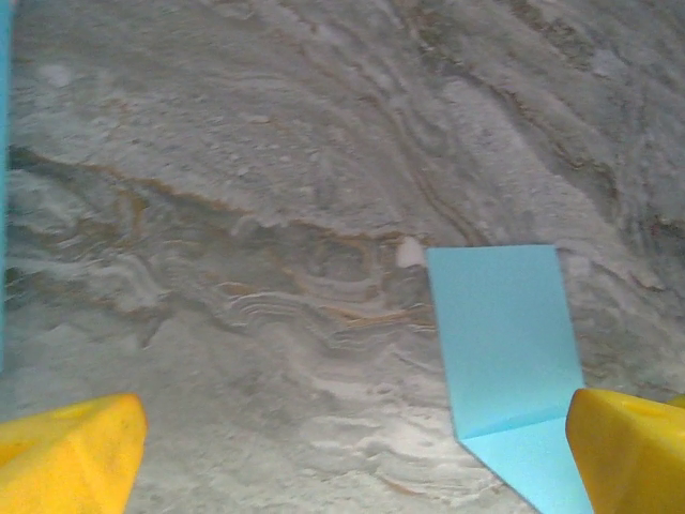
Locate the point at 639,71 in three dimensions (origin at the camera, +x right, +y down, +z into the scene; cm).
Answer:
(27.0, -17.3, 38.5)

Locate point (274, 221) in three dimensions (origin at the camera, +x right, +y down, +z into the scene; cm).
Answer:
(-3.4, -1.7, 19.6)

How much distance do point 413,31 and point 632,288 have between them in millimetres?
236

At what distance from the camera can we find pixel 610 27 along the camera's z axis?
38.1 cm

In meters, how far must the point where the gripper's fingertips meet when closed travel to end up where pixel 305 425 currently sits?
0.096

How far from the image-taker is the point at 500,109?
0.938ft

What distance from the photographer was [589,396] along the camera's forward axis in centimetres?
8.6

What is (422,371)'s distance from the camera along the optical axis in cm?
21.0

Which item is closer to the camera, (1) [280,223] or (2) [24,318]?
(2) [24,318]

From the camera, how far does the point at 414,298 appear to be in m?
0.219

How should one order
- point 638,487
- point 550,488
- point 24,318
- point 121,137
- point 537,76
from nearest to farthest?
1. point 638,487
2. point 24,318
3. point 121,137
4. point 550,488
5. point 537,76

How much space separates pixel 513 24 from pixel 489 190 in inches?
5.96

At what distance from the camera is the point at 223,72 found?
0.204 m

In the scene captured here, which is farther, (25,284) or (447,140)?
(447,140)

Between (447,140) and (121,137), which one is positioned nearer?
(121,137)

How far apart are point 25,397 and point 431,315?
0.174 m

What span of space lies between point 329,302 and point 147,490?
0.102 metres

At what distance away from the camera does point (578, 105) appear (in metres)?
0.328

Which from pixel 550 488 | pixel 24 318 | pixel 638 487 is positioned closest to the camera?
pixel 638 487

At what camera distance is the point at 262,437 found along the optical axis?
0.561ft

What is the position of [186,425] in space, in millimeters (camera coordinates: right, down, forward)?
(-62, 65, 160)

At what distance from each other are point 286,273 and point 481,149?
0.512ft

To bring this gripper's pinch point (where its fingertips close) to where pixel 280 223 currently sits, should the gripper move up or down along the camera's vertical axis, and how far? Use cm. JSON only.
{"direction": "up", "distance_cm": 5.1}

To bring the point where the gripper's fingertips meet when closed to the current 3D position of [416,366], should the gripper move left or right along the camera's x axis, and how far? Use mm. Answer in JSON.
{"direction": "right", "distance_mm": 33}

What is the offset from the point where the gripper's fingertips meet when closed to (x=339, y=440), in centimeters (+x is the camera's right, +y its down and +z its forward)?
(-0.5, 4.5, 9.1)

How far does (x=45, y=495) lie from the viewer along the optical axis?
0.066m
